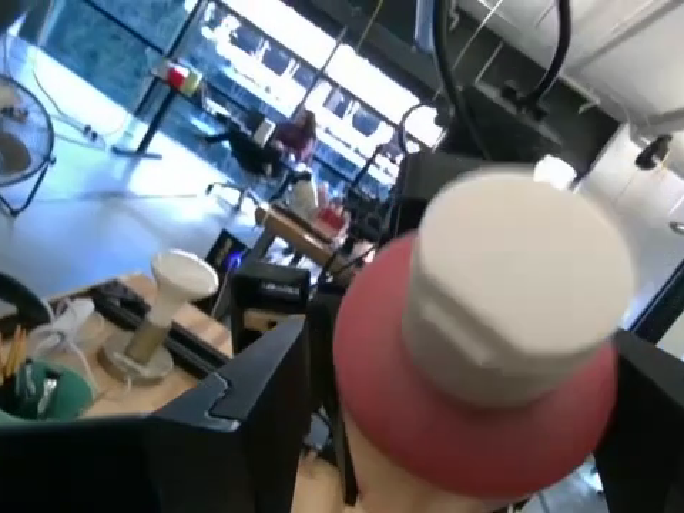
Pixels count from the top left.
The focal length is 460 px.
The real width of the white cap at pixel (522,280) is roughly 0.026 m.
Measured from the camera, the white cap at pixel (522,280) is 0.059 m away.
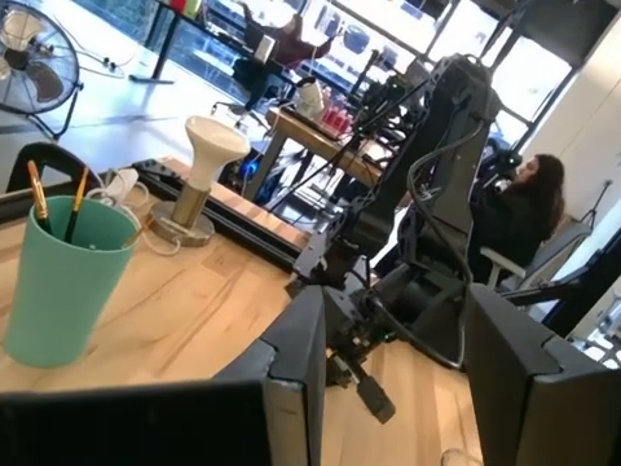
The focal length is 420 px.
Measured from the camera, the teal cup at pixel (70,273) is 0.314 m away.
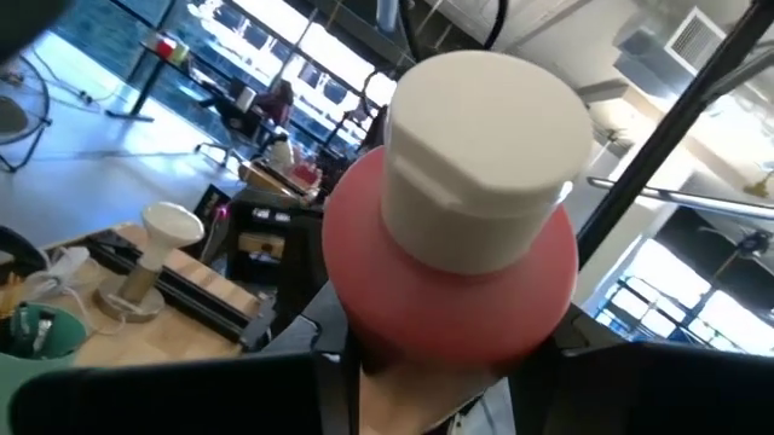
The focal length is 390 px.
Measured from the camera, the white cap at pixel (490,138) is 0.057 m away.
